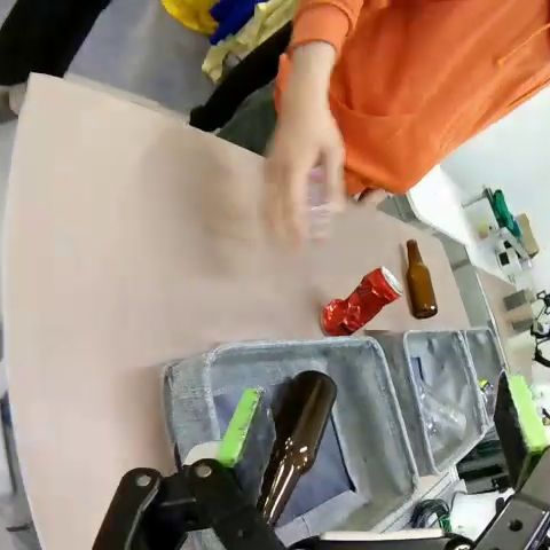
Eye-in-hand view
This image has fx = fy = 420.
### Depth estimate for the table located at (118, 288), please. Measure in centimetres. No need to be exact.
Close to 37 cm.

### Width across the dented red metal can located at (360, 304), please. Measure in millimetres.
I'd put it at 47 mm.

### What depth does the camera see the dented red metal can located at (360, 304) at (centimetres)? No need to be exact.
I'd say 57 cm.

